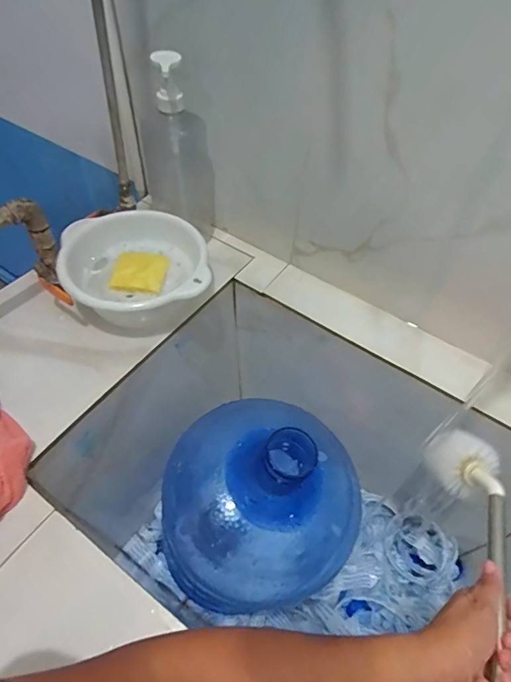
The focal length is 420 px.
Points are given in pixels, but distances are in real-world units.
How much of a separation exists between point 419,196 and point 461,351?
0.222 metres

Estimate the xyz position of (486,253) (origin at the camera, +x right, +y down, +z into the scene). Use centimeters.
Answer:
(28.0, -10.6, 51.5)

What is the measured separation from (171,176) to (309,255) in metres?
0.269

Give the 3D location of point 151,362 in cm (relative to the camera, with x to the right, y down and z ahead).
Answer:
(-15.0, 3.1, 61.1)

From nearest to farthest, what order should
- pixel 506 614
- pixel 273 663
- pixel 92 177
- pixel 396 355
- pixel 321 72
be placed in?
pixel 273 663 < pixel 506 614 < pixel 321 72 < pixel 396 355 < pixel 92 177

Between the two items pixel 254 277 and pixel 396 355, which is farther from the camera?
pixel 254 277

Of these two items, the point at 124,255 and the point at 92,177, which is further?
the point at 92,177

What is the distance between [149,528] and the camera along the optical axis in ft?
2.619

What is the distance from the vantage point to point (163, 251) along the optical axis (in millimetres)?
693

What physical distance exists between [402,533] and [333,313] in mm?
453

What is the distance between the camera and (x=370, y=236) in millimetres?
600

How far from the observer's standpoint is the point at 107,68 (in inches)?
21.49

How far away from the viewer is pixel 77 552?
1.594ft

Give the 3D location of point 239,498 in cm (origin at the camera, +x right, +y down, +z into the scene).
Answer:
(-1.8, 17.8, 47.9)

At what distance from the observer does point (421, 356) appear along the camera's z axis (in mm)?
604

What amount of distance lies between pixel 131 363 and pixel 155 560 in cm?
39.5

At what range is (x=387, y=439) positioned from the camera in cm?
83.0

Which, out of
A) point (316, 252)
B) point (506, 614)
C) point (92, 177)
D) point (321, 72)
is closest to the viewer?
point (506, 614)

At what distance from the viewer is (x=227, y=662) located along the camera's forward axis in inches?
11.24

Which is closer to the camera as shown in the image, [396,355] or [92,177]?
[396,355]

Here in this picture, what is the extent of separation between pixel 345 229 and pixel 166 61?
0.321 metres

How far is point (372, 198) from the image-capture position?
0.568 metres

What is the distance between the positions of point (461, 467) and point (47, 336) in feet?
1.899
